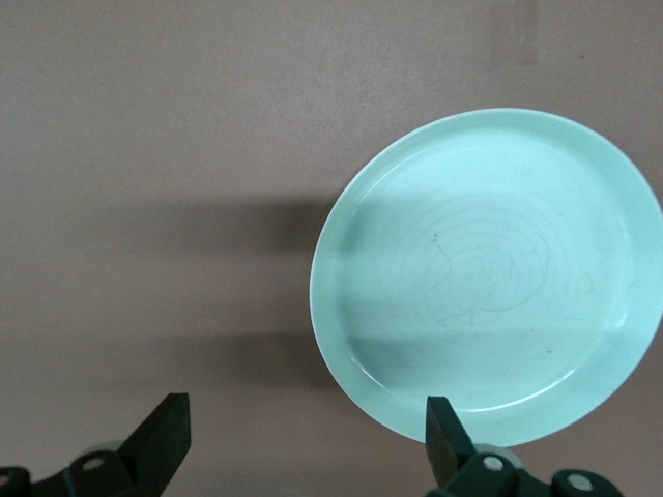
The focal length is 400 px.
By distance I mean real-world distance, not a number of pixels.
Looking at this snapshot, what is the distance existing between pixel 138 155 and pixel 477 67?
0.176m

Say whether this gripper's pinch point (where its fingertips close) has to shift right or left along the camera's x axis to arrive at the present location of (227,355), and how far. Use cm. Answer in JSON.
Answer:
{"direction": "left", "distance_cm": 5.2}

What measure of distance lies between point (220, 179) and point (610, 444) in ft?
0.923

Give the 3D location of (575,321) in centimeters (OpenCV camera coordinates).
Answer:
(13.7, 3.9, 22.7)

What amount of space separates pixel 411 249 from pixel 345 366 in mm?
75

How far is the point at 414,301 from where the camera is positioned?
0.223m

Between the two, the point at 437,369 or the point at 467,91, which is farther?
the point at 437,369

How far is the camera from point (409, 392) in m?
0.237

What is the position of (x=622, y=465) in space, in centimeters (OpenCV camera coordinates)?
(18.0, 13.3, 25.0)

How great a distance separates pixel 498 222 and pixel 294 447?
0.180 meters

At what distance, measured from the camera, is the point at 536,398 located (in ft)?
0.774

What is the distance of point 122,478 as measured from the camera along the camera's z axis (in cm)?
9.7

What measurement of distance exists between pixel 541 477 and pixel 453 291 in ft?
0.463

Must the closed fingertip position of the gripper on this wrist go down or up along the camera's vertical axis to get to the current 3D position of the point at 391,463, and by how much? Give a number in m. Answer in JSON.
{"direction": "down", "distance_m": 0.069}

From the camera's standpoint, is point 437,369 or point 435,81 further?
point 437,369

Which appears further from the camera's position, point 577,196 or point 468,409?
point 468,409

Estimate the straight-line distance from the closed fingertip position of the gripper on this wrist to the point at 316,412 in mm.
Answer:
83

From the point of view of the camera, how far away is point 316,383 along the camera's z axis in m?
0.236

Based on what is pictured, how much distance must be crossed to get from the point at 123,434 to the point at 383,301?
179 millimetres

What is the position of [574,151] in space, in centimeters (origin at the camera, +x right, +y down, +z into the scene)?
(12.1, -5.1, 20.1)

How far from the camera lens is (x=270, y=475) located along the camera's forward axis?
0.823ft

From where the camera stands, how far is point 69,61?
0.638ft

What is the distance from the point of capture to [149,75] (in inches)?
7.71

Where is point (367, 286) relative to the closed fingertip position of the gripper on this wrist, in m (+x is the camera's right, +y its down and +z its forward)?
(0.028, -0.044, 0.056)

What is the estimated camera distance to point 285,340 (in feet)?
0.752
